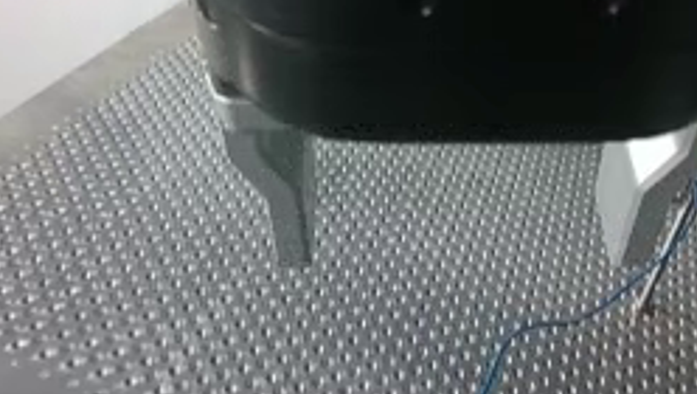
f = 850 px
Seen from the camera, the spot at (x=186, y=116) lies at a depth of 33 inches.
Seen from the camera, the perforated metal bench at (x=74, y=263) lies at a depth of 25 inches.
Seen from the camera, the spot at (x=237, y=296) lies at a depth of 25 inches.
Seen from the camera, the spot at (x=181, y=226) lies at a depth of 28 inches.
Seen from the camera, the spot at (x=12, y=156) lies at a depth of 29 inches.
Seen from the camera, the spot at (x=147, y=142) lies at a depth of 31 inches.
